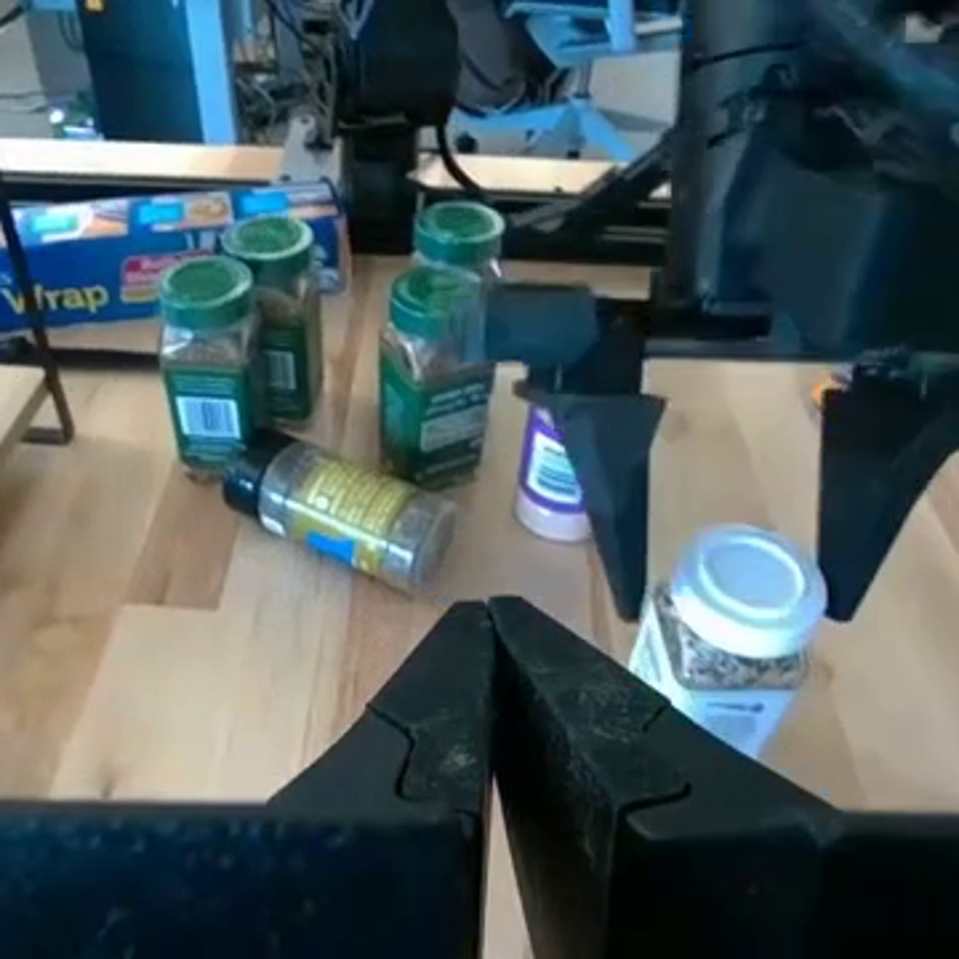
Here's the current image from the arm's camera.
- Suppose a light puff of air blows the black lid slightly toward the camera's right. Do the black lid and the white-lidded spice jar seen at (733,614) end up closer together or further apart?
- Closer together.
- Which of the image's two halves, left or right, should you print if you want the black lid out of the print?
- Right.
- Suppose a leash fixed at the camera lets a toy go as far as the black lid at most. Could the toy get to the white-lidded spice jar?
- Yes.
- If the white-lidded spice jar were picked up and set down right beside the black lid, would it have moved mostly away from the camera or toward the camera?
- Away from the camera.
